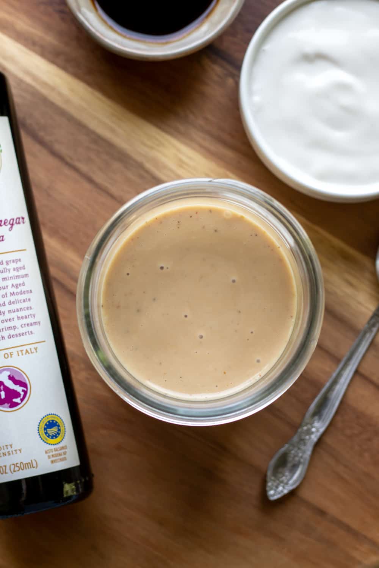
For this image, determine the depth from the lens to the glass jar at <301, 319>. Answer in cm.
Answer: 30.8 cm
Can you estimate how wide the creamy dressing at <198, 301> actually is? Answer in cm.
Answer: 7.3 cm
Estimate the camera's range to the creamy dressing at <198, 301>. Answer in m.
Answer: 0.303 m
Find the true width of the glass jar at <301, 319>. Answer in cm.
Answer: 9.1 cm
